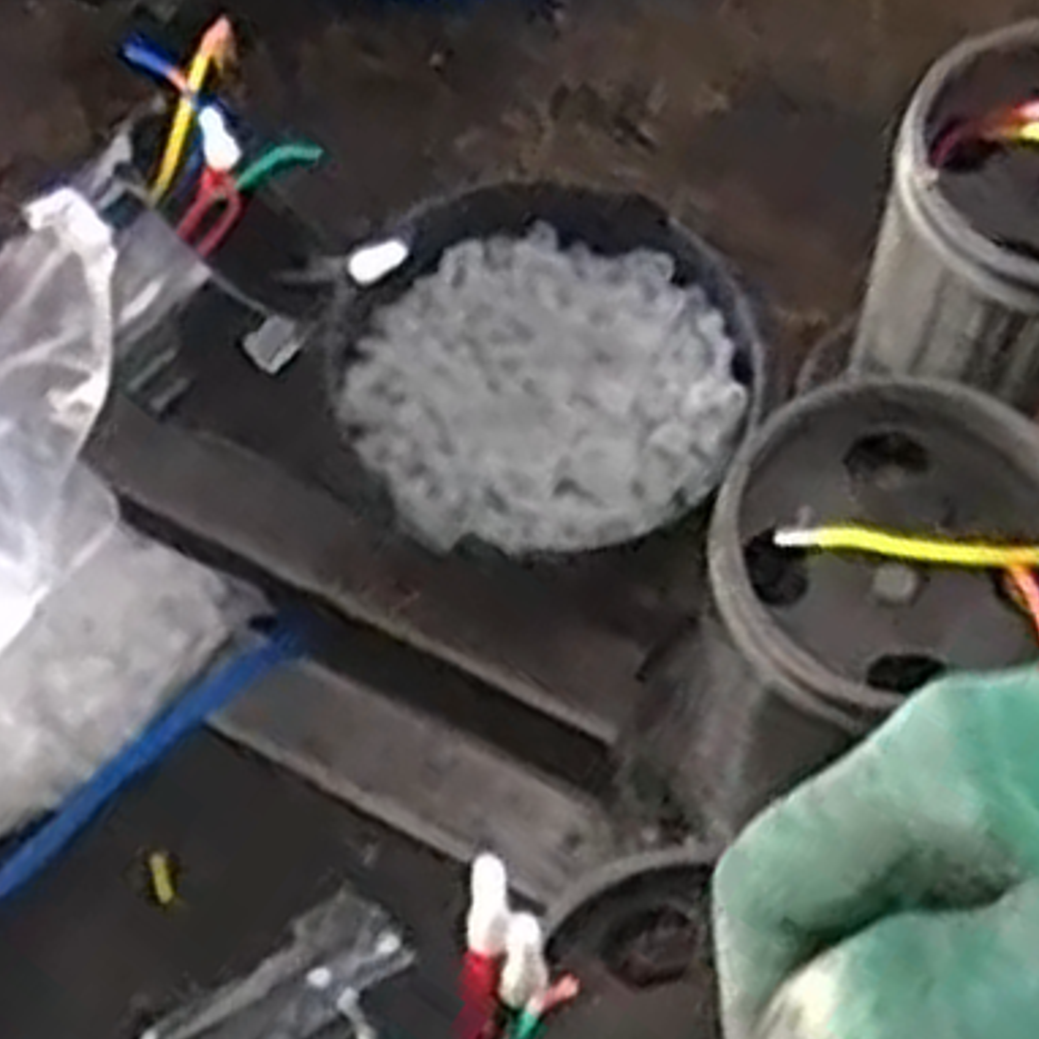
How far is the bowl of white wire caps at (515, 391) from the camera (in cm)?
70.2
